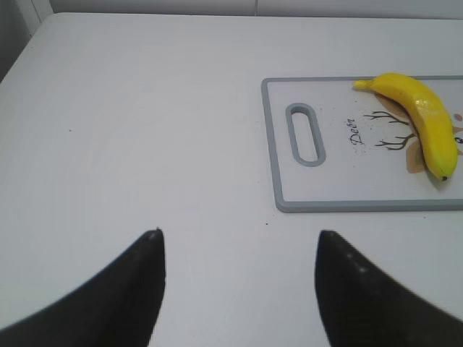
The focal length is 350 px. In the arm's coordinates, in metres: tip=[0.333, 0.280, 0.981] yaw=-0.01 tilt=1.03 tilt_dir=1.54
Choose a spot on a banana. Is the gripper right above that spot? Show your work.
Banana: pixel (423, 105)
Going straight down, the gripper lands: below the picture
Error right in the picture ~ 0.240 m
Error up in the picture ~ 0.286 m
Picture right, in the arm's axes = (cos(yaw), sin(yaw)) = (cos(-0.01), sin(-0.01)) = (1.000, -0.010)
Picture up, in the arm's axes = (-sin(yaw), cos(yaw)) = (0.010, 1.000)
Move = error right * picture right + error up * picture up = 0.240 * (1.000, -0.010) + 0.286 * (0.010, 1.000) = (0.243, 0.284) m
New position = tip + move = (0.333, 0.280) + (0.243, 0.284) = (0.576, 0.564) m
Distance to move = sqrt(0.243**2 + 0.284**2) = 0.374 m
Lined up (within 0.02 m)? 0.374 >= 0.02, so no
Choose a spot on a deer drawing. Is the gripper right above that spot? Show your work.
Deer drawing: pixel (398, 115)
Going straight down, the gripper lands: below the picture
Error right in the picture ~ 0.225 m
Error up in the picture ~ 0.300 m
Picture right, in the arm's axes = (cos(yaw), sin(yaw)) = (cos(-0.01), sin(-0.01)) = (1.000, -0.010)
Picture up, in the arm's axes = (-sin(yaw), cos(yaw)) = (0.010, 1.000)
Move = error right * picture right + error up * picture up = 0.225 * (1.000, -0.010) + 0.300 * (0.010, 1.000) = (0.228, 0.298) m
New position = tip + move = (0.333, 0.280) + (0.228, 0.298) = (0.561, 0.578) m
Distance to move = sqrt(0.228**2 + 0.298**2) = 0.375 m
Lined up (within 0.02 m)? 0.375 >= 0.02, so no
